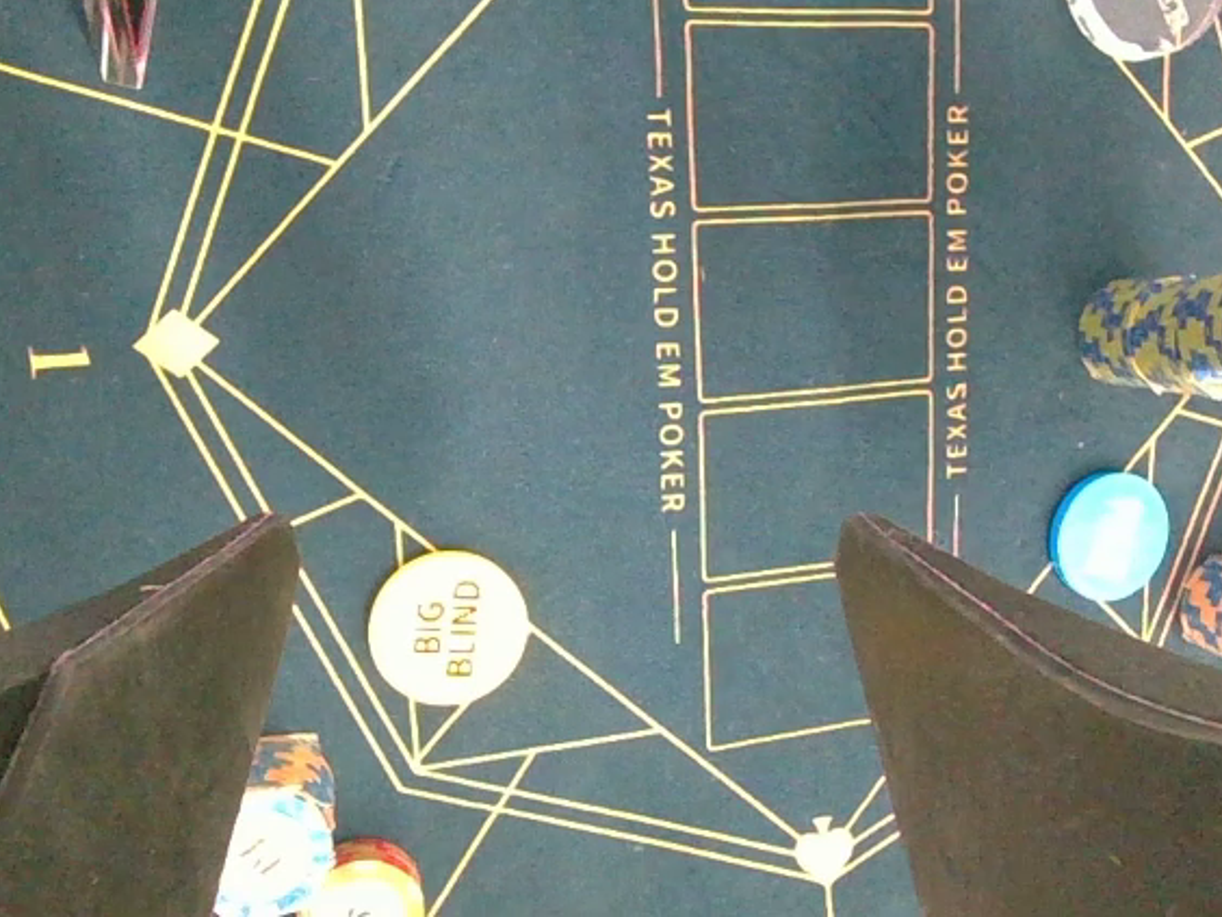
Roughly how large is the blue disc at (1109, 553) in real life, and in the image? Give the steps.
Physical size ≈ 4.9 cm
Edge pixels: (1109, 473), (1109, 599)
Size in pixels = 599 − 473 = 126 px
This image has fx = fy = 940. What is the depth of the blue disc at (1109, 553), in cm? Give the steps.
Distance from the camera = focal length × physical size / size in pixels = 940 × 4.9 / 126 = 36.6 cm
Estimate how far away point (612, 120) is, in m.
0.294
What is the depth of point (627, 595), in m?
0.316
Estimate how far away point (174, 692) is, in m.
0.103
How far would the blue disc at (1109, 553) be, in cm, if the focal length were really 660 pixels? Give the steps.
Distance from the camera = focal length × physical size / size in pixels = 660 × 4.9 / 126 = 25.7 cm
